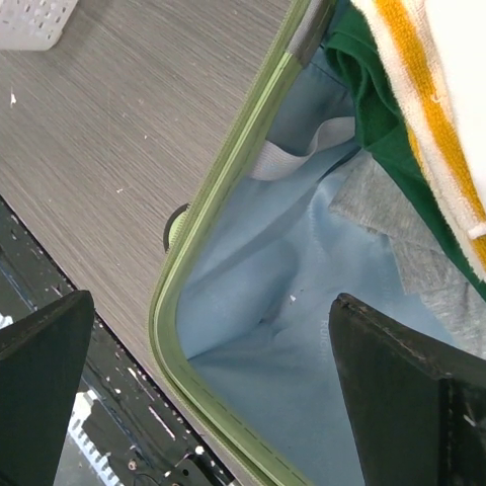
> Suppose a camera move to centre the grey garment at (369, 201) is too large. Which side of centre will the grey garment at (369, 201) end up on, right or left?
left
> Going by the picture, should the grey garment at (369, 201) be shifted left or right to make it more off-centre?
right
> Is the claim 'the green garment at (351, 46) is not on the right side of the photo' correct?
no
